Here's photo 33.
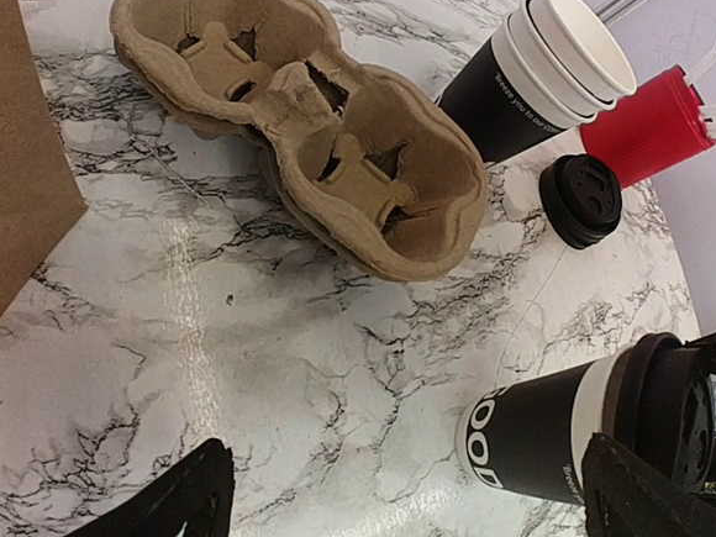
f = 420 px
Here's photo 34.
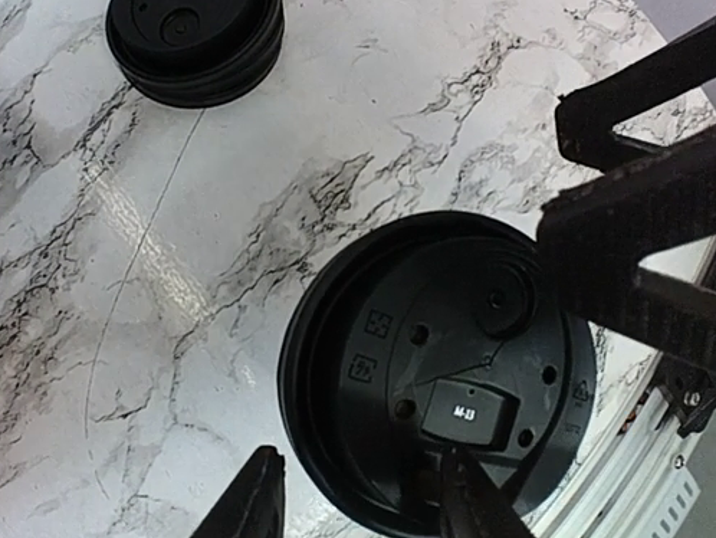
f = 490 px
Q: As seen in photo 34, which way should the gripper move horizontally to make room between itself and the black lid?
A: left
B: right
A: B
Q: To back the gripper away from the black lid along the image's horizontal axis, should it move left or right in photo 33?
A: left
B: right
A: A
